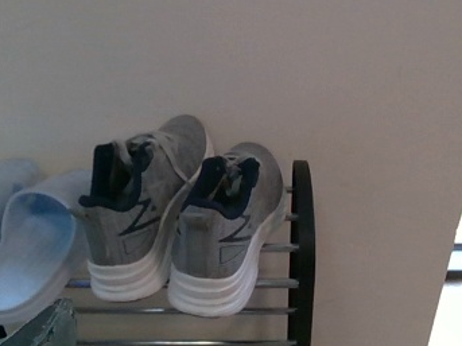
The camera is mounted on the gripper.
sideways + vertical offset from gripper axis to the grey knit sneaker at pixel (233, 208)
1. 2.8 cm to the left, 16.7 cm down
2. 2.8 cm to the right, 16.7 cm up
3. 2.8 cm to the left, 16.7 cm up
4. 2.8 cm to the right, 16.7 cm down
1.

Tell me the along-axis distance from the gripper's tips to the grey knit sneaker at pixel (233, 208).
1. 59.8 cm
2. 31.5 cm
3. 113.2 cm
2.

